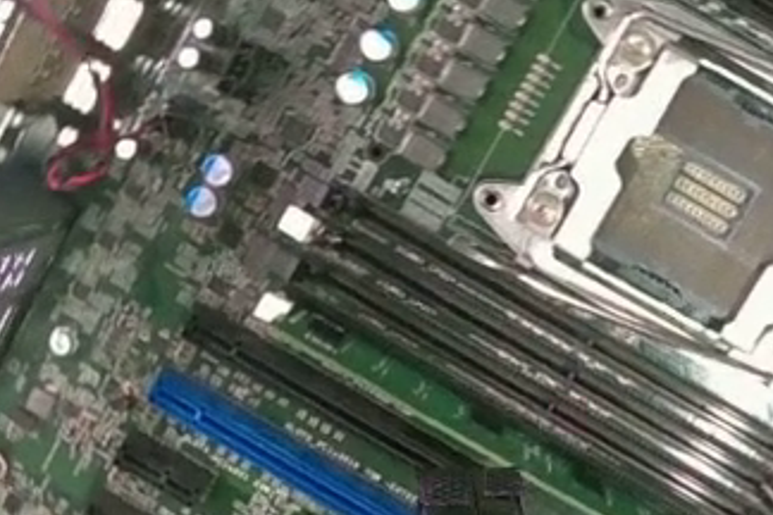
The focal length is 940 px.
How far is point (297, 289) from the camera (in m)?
0.249
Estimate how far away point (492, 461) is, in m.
0.250
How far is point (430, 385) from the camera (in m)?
0.248
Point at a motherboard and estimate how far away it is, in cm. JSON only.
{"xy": [607, 146], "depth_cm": 23.5}
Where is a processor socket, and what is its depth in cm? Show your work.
Location: (712, 191)
Endpoints: (640, 332), (772, 65)
Span in the image = √((772 − 640)² + (332 − 65)²) = 298 px
True span ≈ 7.6 cm
Distance from the camera = focal length × true span / span in the image = 940 × 7.6 / 298 = 24.0 cm
